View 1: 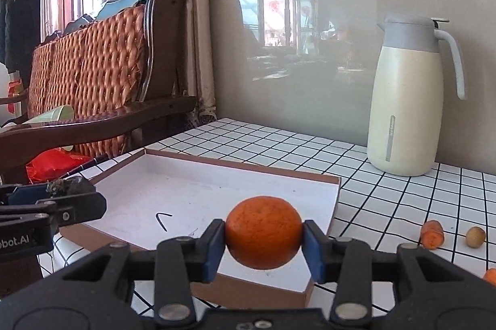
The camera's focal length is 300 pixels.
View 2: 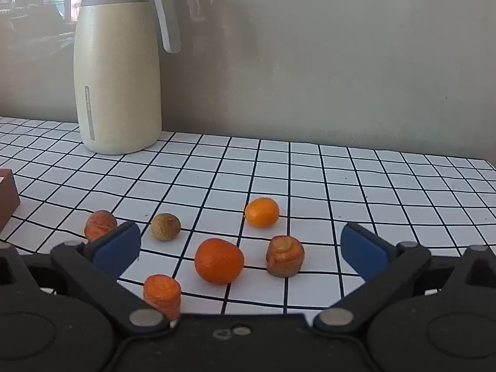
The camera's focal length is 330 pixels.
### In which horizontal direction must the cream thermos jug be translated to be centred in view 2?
Right.

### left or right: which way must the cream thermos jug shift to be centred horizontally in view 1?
Left.

